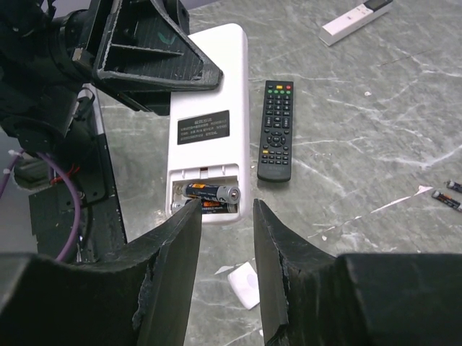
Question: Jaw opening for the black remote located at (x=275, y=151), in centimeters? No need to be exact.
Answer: about 5 cm

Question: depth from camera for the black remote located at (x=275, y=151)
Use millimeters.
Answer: about 412 mm

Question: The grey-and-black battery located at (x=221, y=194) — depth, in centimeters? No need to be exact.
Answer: about 16 cm

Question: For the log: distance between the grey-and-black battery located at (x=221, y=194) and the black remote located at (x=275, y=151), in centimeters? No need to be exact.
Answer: about 26 cm

